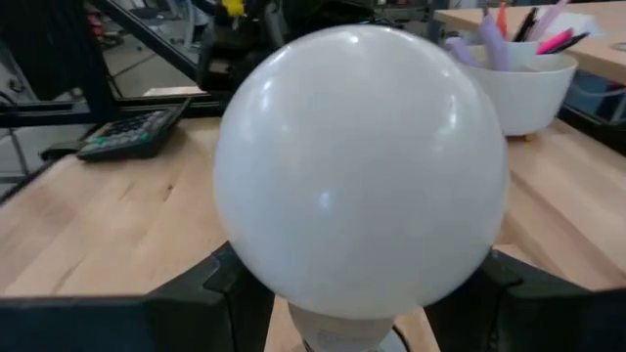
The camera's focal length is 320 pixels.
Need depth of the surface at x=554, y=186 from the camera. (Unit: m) About 0.334 meters.
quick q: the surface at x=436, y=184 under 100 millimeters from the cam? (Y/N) Y
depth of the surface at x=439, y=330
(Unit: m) 0.082 meters.
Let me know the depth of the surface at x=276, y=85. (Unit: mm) The depth is 62 millimeters.
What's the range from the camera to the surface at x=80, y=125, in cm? Roughly 54.9 centimeters from the viewpoint.
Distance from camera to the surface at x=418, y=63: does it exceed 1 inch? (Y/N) Y
